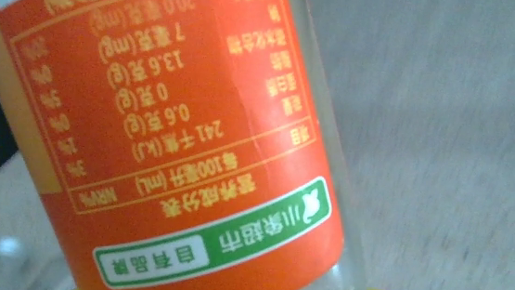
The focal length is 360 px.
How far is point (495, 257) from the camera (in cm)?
27.9
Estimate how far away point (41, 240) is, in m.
0.431
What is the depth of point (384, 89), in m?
0.429
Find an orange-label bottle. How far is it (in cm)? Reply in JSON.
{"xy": [149, 77], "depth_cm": 5.1}
